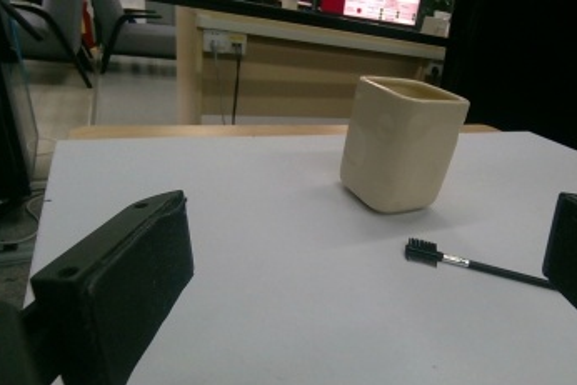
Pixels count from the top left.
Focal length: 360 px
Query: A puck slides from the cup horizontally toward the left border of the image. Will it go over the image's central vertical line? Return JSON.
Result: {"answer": "yes"}
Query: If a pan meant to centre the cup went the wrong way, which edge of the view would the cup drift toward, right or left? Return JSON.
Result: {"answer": "right"}
